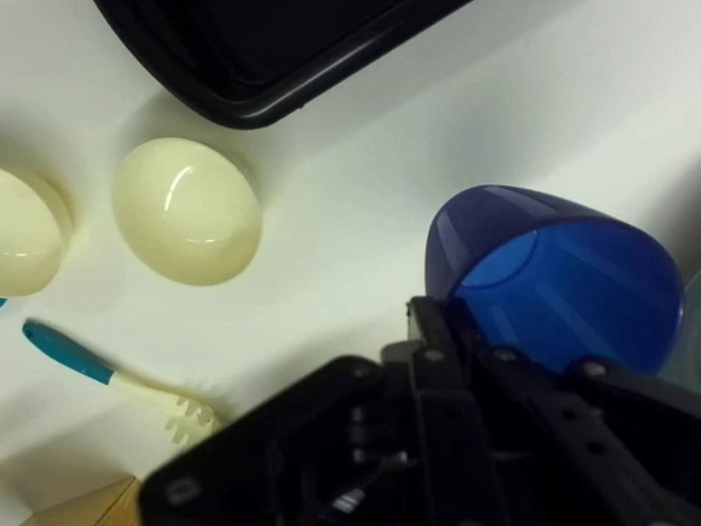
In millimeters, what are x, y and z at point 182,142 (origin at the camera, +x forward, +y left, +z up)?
(260, 82, 59)

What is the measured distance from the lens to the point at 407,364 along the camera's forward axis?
0.440 ft

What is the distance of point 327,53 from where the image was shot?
0.772 feet

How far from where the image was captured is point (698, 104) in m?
0.243

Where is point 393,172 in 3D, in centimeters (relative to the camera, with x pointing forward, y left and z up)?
(28.0, -2.2, 4.7)

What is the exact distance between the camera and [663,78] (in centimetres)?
24.0

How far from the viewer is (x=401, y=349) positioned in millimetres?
143

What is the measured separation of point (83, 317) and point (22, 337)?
0.062 metres

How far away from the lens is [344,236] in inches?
11.91

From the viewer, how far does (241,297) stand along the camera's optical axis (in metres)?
0.335

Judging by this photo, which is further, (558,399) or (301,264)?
(301,264)

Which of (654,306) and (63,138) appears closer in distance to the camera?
(654,306)

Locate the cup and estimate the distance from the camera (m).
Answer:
(561, 277), 0.212 m

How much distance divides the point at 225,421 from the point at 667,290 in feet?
1.024

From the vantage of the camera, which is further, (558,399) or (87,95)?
(87,95)

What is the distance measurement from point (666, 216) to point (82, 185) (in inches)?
12.64

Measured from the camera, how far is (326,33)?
0.257 m

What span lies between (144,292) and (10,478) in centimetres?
27.6
